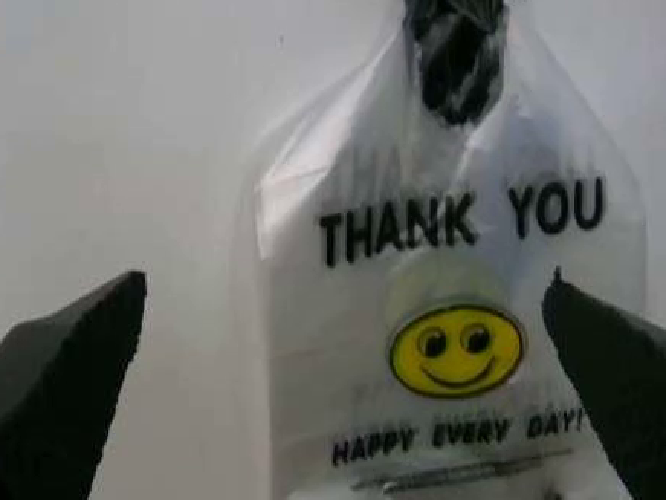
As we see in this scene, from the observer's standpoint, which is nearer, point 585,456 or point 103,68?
point 103,68

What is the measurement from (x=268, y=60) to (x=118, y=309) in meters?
0.286

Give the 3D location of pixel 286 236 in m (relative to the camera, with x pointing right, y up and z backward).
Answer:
(-0.034, 0.007, -0.349)

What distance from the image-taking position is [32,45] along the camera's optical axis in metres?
0.318

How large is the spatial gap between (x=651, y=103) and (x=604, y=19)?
80mm

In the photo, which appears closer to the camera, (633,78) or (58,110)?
(58,110)

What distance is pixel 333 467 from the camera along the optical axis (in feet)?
1.293

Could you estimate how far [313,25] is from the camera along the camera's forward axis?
1.222ft

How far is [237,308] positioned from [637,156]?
380 millimetres

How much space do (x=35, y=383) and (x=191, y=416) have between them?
328 millimetres

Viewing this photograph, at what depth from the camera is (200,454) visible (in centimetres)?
39.3

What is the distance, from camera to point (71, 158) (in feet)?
1.099

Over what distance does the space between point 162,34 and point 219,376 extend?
0.644ft

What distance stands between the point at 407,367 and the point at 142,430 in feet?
0.708

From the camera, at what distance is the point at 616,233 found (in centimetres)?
41.9

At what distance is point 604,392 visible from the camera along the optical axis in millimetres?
104

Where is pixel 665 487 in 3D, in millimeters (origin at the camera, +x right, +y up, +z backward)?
(59, -32, -91)

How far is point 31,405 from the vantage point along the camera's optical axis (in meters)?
0.076

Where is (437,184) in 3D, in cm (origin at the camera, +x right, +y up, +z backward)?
(8.0, 3.7, -39.3)

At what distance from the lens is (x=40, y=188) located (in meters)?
0.332

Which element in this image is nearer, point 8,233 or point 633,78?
point 8,233
